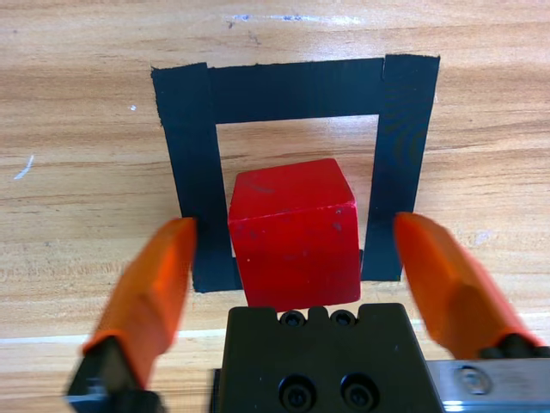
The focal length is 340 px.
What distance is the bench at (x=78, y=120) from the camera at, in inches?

That's 5.0 in.

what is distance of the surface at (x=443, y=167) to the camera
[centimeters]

I'd say 13.9 cm.

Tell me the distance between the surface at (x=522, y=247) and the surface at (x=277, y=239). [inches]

It comes to 5.1 in.

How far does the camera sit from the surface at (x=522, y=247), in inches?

Close to 6.3 in.

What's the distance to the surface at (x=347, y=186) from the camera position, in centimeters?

Around 11.0 cm.

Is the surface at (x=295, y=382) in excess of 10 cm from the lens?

No

